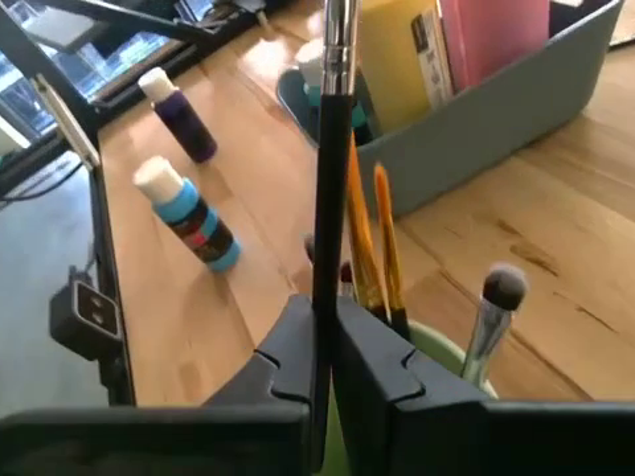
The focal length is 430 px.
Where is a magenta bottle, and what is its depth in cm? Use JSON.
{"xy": [173, 107], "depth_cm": 42.4}
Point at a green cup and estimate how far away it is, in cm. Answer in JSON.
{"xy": [438, 341], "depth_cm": 12.8}
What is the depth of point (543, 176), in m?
0.275
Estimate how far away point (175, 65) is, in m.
0.655
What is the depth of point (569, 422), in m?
0.035
